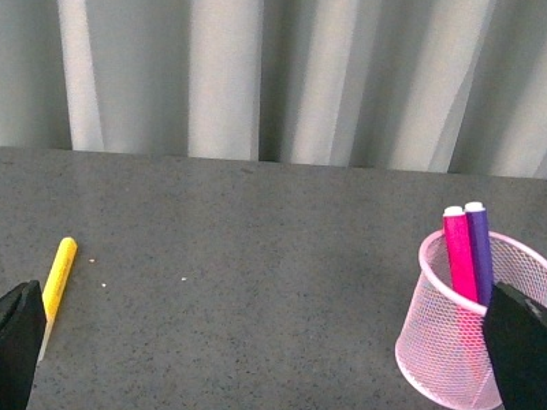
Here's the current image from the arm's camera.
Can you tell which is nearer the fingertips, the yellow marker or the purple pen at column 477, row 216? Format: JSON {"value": "purple pen"}
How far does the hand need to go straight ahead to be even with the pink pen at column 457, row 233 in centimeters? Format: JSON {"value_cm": 21.6}
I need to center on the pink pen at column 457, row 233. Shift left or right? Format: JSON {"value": "right"}
